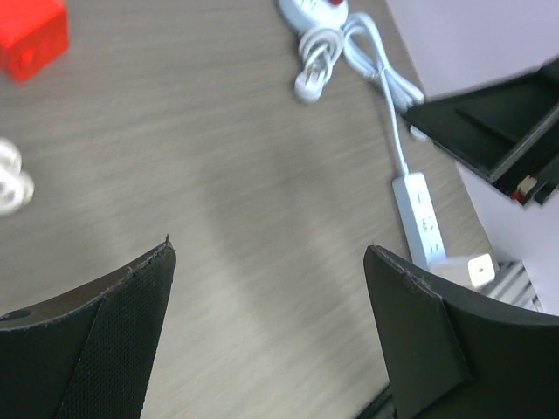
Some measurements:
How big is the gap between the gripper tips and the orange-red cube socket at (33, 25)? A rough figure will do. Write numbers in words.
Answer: Two hundred sixty-one millimetres.
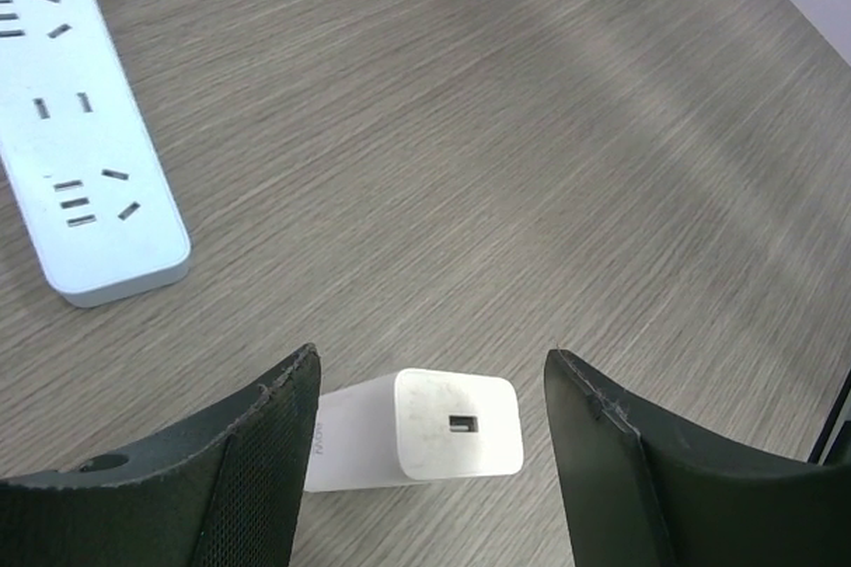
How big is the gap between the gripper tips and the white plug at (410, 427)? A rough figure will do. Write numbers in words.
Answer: Twenty-one millimetres.
